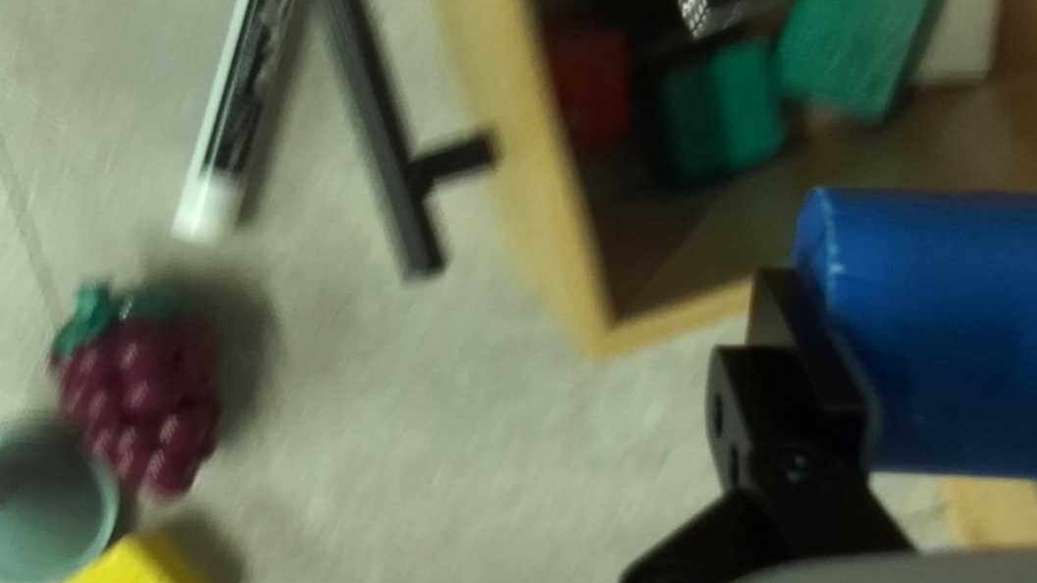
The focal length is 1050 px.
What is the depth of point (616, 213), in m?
0.304
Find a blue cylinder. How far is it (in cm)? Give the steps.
Position in the image: (971, 293)
Edges: (961, 474), (966, 194)
Apparent size = √((966 - 961)² + (474 - 194)²) = 280 px
Physical size ≈ 3.9 cm
Depth = focal length × physical size / apparent size = 1050 × 3.9 / 280 = 14.6 cm
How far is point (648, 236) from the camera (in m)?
0.267
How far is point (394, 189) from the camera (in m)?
0.264
